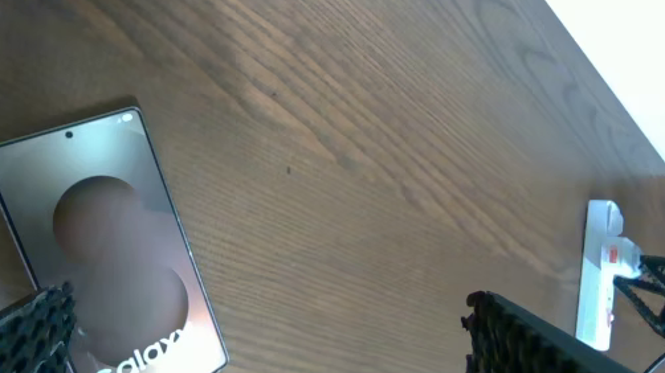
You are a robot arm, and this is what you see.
Work out how far left or right the phone at (76, 177) is from the claw. Use m. left: 0.102 meters
By how much should the gripper move forward to bring its tips level with the phone at (76, 177) (m)? around 0.118 meters
